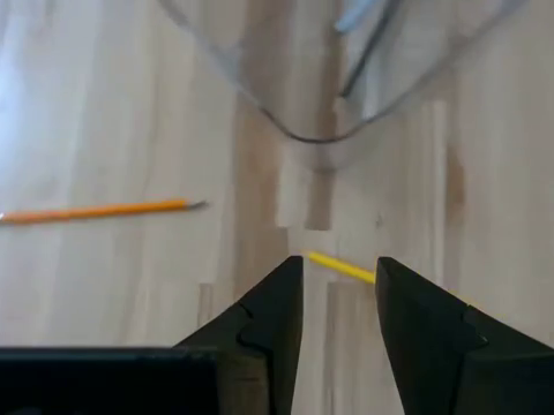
Suppose a grasp at the current spot misses the orange pencil at pixel (17, 218). Seen from the camera, which side of the empty grasp is the orange pencil at pixel (17, 218) on, left or right? Format: JSON -> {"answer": "left"}
Which way, left or right in the camera's view, would the orange pencil at pixel (17, 218) move if kicked on the side turned away from the yellow-orange pencil at pixel (361, 271)? Format: JSON -> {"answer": "right"}
